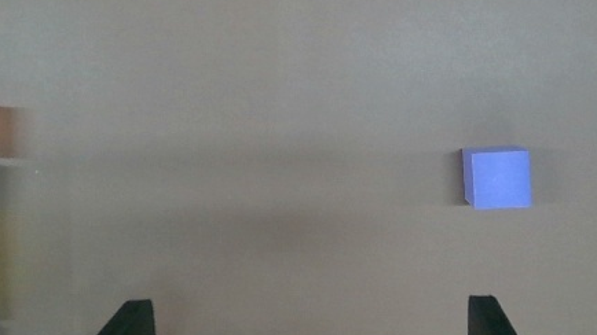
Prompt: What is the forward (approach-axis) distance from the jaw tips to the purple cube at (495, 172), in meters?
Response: The purple cube at (495, 172) is 0.387 m ahead.

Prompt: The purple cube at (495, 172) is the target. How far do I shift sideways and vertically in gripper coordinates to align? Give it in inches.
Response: Go 6.7 in right and 1.9 in down.

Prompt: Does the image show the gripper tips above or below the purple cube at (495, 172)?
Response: The gripper tips appear below the purple cube at (495, 172) in the image.

